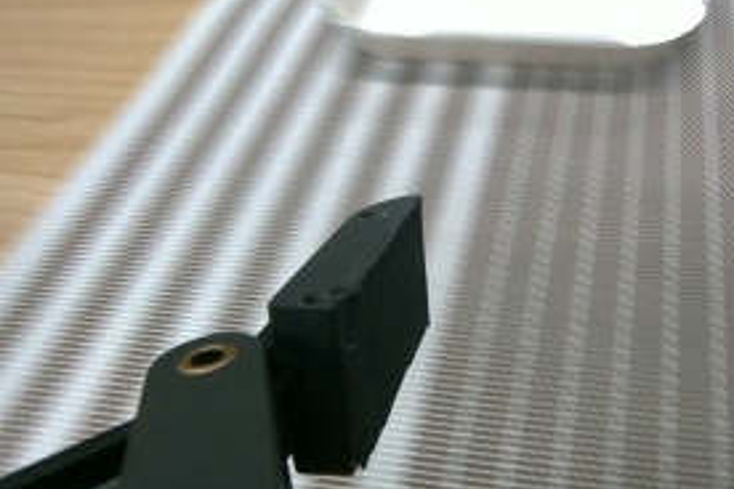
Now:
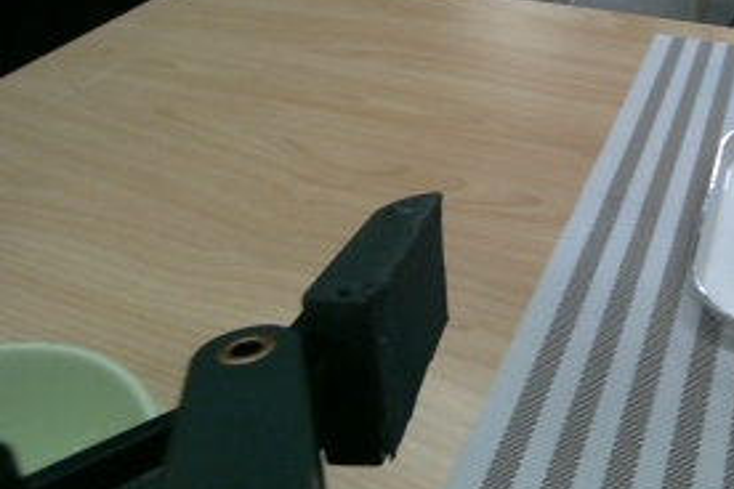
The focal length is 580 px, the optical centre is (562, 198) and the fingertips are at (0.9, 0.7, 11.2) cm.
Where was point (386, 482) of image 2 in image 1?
out of view
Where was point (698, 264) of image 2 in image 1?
[352, 4]
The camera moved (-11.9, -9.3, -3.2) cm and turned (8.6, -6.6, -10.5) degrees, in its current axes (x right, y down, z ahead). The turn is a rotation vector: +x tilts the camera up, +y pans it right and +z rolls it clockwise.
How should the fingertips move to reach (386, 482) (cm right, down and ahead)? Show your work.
Same point in image 1: out of view, so can't triangulate
Depth by eye ≈ 23.4 cm
Right of the camera = (x − centre x) × depth / focal length = (386 − 562) × 23.4 / 580 = -7.1 cm
Down from the camera = (y − centre y) × depth / focal length = (482 − 198) × 23.4 / 580 = 11.5 cm
From the fingertips = (right, down, depth) − fingertips = (-7.1, 11.5, 23.4) − (0.9, 0.7, 11.2) = (-8.0, 10.8, 12.2) cm
Between the fingers? no
